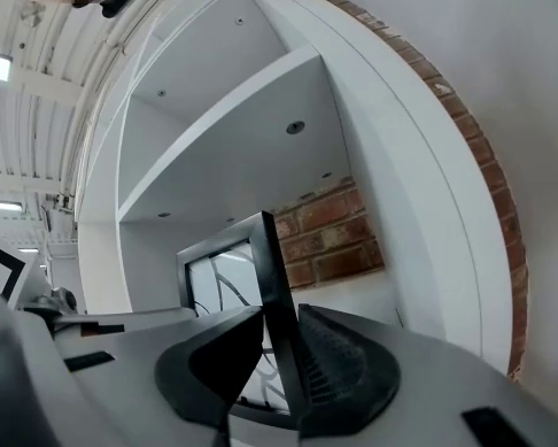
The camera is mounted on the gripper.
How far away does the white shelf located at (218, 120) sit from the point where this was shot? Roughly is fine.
0.09 metres
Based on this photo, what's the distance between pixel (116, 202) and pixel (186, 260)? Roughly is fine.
0.14 metres
